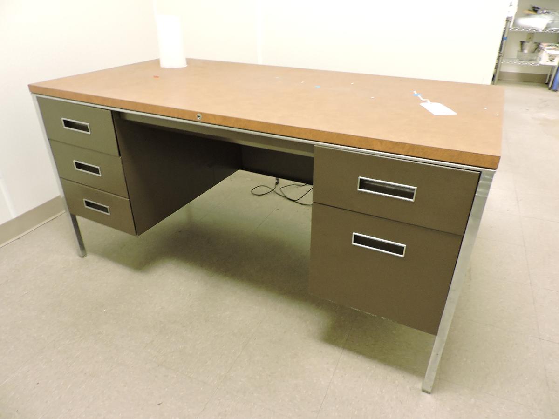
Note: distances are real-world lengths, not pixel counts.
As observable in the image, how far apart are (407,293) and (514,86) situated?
538 cm

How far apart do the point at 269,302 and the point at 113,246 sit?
0.89 metres

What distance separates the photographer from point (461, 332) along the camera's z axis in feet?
4.65

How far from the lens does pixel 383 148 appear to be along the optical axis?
3.03ft

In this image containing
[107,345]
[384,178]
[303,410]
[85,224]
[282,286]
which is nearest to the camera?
[384,178]

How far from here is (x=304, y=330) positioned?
1429mm

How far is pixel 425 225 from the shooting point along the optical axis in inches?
38.0

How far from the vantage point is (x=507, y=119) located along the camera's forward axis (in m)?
3.76

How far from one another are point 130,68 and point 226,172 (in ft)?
2.19

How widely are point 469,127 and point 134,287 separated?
1.40m

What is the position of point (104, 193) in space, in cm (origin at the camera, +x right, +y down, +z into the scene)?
(-70, -6, 152)

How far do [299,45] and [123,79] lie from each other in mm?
1019

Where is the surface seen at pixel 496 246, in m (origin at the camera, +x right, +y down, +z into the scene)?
(1.08, 0.18, 1.90)

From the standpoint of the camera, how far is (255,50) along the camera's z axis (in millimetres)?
2277

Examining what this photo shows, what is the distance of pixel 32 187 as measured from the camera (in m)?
2.01

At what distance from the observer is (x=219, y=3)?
7.43 feet

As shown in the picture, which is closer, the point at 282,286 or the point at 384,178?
the point at 384,178

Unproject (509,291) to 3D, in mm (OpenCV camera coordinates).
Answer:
(969, 344, 1606)

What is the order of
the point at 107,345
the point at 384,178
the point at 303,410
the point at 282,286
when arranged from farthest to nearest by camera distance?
the point at 282,286
the point at 107,345
the point at 303,410
the point at 384,178

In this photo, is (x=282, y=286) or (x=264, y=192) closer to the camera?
(x=282, y=286)

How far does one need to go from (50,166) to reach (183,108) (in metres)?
1.33

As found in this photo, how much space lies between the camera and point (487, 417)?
1.12 metres

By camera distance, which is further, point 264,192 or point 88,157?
point 264,192
